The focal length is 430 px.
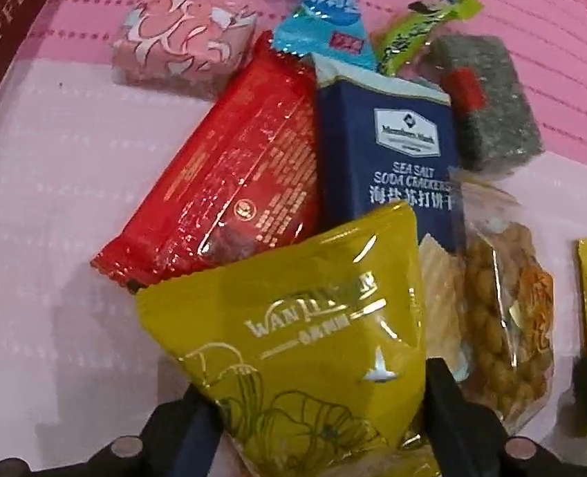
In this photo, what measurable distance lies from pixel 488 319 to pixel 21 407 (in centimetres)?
16.8

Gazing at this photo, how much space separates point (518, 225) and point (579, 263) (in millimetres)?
56

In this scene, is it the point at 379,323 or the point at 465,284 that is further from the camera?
the point at 465,284

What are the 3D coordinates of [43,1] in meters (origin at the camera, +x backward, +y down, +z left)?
(-0.150, -0.110, 0.118)

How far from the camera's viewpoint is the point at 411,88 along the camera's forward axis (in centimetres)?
14.5

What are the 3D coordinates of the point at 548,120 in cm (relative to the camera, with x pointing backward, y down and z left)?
(-18.1, -6.1, -12.8)

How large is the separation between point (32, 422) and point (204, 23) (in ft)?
0.509

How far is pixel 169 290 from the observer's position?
0.100 metres

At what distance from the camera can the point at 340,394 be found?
0.314 feet

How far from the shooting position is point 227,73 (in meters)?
0.139

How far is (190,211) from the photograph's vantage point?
133mm

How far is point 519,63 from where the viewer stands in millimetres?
185

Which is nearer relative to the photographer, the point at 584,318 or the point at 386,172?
the point at 386,172

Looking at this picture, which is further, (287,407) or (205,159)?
(205,159)

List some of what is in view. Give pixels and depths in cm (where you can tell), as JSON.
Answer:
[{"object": "clear fried-snack bag", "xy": [511, 321]}, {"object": "top yellow pouch", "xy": [310, 362], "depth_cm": 9.6}]

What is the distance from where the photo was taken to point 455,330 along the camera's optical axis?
13.0cm

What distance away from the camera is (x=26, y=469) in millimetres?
66

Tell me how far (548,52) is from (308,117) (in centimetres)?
15.8
